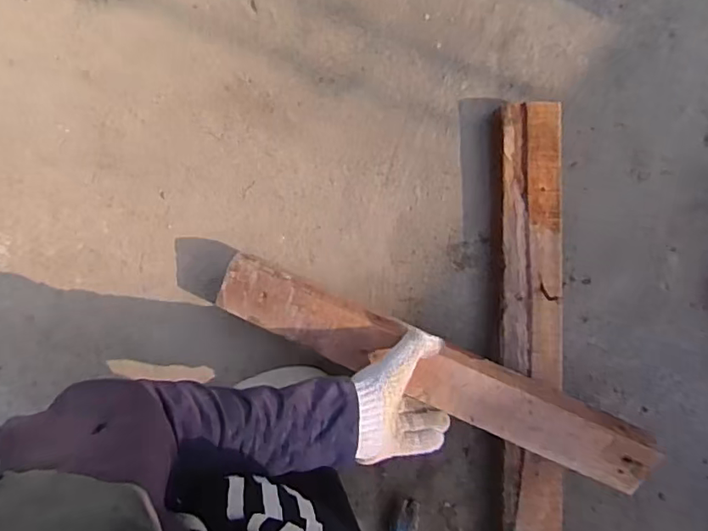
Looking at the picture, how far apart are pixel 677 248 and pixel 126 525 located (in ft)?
2.286

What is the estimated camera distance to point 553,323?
24.21 inches

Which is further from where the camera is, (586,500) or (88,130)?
(586,500)

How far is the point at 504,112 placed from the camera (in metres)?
0.622

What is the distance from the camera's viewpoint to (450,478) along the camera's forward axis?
66.2cm

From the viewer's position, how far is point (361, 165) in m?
0.645

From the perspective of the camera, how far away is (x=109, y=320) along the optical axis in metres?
0.620

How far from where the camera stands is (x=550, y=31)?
667mm

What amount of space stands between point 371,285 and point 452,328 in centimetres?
11.1

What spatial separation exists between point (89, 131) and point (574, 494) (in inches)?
27.89

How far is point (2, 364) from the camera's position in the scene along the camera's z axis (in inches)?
23.98

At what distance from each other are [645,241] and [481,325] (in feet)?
0.753

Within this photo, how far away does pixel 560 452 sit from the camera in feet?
1.835

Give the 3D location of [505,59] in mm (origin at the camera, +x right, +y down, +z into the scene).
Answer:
(181, -246, 660)

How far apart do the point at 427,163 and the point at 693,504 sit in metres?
0.537

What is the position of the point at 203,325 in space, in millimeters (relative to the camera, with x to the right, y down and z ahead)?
(-173, 69, 632)

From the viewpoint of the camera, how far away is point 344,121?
643 millimetres

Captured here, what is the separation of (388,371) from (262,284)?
16.0 cm

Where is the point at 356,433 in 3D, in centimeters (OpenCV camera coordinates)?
(0.2, 14.1, 46.1)
